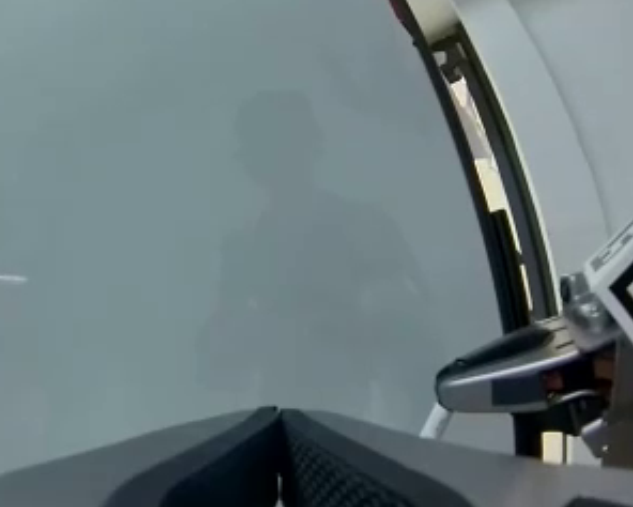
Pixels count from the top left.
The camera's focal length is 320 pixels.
Input: Okay, the surface at (332, 88) versus the surface at (272, 259): which one's closer to the camera?
Output: the surface at (272, 259)
Input: Taking depth into account, what's the distance between the surface at (272, 259) and the surface at (392, 356)? [centimeters]
Output: 14.7 cm
Input: Need to know if the surface at (546, 347) is further from the camera than the surface at (381, 403). Reply YES or NO.
Output: NO
